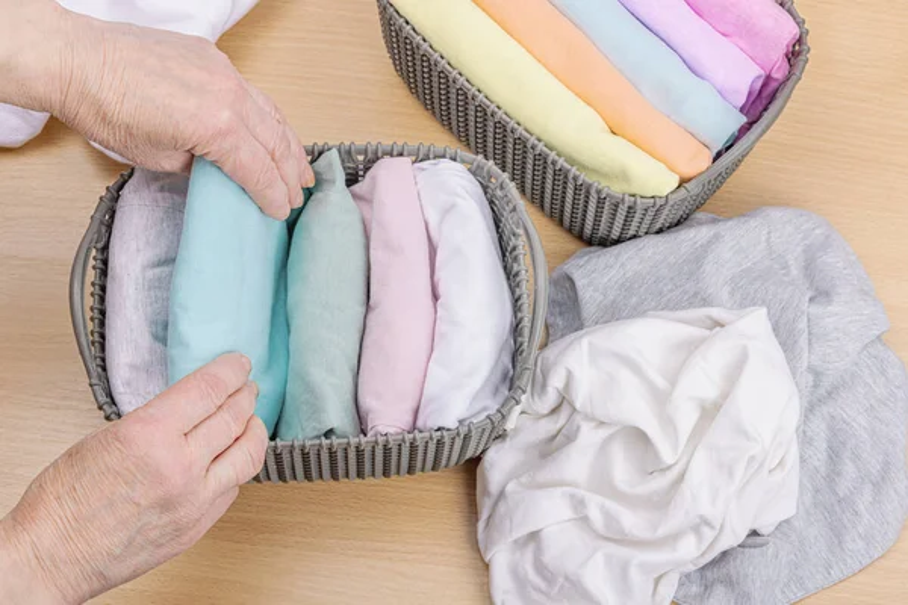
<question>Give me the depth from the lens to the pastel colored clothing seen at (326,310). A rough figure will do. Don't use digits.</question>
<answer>ninety centimetres</answer>
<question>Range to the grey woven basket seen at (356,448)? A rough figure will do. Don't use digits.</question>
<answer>eighty-seven centimetres</answer>
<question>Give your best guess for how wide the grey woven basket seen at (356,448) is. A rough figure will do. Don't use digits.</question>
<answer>twenty-seven centimetres</answer>
